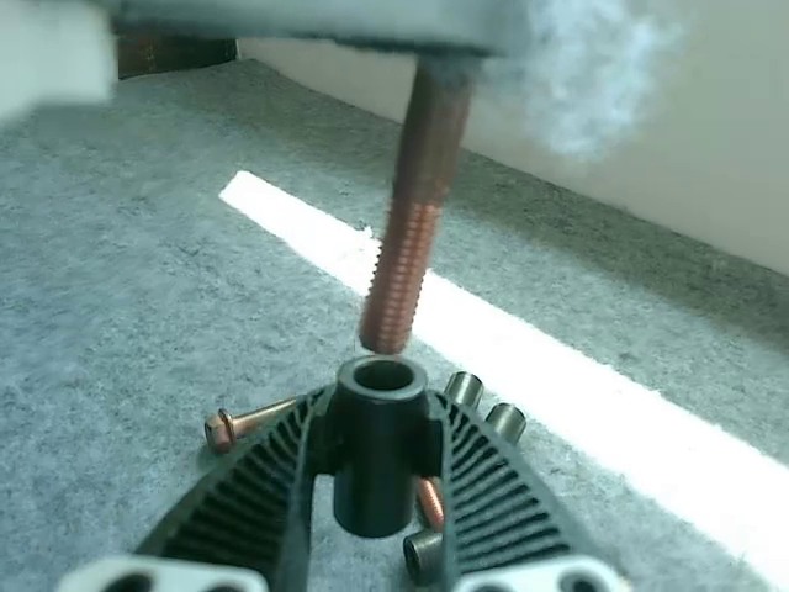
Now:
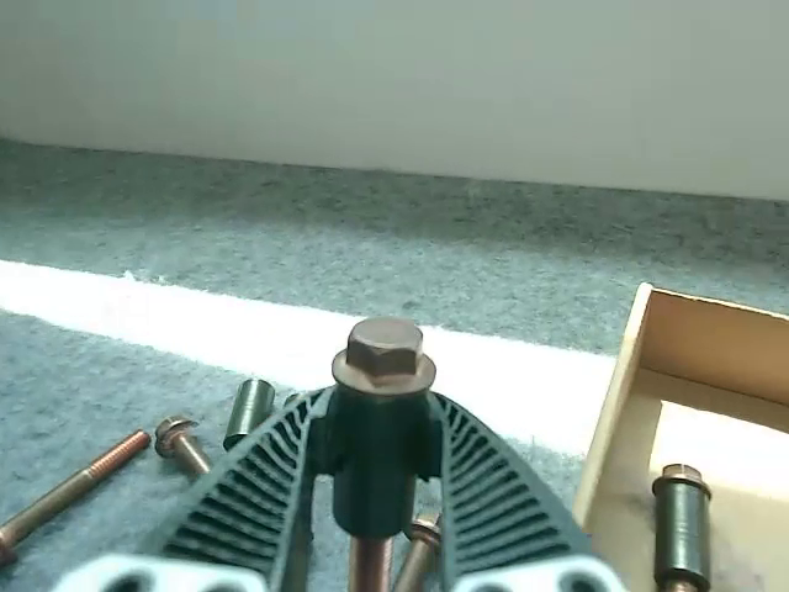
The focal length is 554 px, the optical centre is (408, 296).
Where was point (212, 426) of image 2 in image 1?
hidden
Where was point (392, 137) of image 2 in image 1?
[645, 179]
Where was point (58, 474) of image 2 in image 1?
[280, 390]
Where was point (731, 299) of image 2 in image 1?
out of view
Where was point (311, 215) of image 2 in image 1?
[539, 230]
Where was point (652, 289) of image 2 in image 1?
out of view
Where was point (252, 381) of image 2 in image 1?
[465, 374]
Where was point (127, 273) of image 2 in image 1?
[365, 228]
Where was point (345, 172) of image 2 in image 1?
[580, 197]
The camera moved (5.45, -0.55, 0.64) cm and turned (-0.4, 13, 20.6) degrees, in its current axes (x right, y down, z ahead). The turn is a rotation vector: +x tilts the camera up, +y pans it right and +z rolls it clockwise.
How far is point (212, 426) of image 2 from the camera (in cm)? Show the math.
Same point in image 1: hidden, so can't triangulate
Depth ~ 26.9 cm
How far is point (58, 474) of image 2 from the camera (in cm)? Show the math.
Same point in image 1: (280, 390)
Lens distortion: small
Corrected for the turn = (280, 390) rotated by (0.4, -13, -20.6) degrees = (186, 458)
Disparity in x = 186 - 58 = 128 px
Pixels from centre = 186 - 408 = -222 px
Depth = (focal length * move right - pixels from centre * move ahead) / disparity = (554 * 5.45 - (-222) * 0.64) / 128 = (3019.3 - (-142.08)) / 128 = 3161.38 / 128 = 24.7 cm
